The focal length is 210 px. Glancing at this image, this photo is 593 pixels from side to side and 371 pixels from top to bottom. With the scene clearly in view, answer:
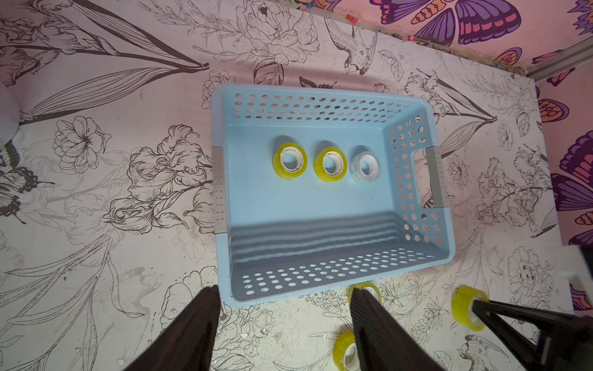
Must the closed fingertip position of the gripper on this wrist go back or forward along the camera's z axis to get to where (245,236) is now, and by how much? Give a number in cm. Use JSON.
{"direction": "forward", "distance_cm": 18.4}

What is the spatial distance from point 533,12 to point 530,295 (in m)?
0.50

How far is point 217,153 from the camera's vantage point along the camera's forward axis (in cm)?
20.7

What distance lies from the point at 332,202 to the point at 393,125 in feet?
0.51

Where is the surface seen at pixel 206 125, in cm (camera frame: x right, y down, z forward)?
(-11.0, -7.3, 28.8)

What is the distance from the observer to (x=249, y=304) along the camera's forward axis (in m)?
0.19

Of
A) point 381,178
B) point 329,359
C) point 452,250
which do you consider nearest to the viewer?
point 452,250

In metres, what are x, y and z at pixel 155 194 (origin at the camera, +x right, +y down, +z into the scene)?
(-0.164, 0.014, 0.260)

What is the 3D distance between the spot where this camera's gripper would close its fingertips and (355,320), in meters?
0.03

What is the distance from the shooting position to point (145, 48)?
0.28 meters

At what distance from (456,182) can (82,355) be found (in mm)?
599

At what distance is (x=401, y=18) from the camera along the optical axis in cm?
39.2

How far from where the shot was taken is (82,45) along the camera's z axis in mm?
261

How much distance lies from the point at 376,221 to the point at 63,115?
17.28 inches

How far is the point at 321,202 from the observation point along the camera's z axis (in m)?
0.32

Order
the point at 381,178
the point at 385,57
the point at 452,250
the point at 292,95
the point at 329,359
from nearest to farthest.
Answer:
1. the point at 292,95
2. the point at 452,250
3. the point at 329,359
4. the point at 381,178
5. the point at 385,57

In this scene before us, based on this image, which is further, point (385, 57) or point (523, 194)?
point (523, 194)

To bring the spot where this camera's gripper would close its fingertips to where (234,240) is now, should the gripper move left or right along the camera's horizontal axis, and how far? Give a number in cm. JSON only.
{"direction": "left", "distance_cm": 6.9}

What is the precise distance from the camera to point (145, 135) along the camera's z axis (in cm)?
26.6

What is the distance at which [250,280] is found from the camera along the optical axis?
0.24 meters

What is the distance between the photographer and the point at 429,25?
1.332 feet

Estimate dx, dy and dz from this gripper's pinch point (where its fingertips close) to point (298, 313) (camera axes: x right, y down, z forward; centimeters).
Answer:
(1.7, 12.0, 19.2)

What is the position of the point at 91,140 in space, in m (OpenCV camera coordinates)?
(-0.234, -0.046, 0.249)

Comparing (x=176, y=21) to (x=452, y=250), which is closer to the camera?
(x=452, y=250)

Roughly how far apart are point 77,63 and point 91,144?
0.324ft

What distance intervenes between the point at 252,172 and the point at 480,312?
1.113 ft

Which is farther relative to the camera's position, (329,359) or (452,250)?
(329,359)
